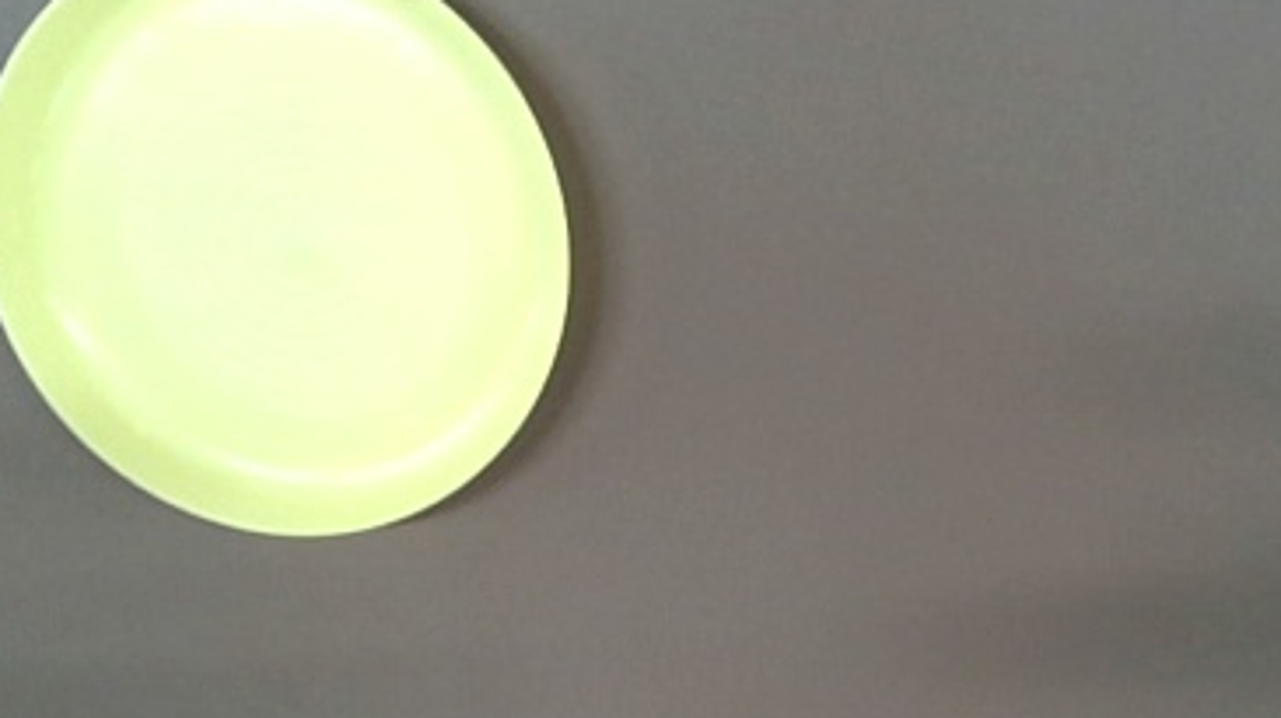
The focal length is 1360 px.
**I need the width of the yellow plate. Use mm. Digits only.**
187

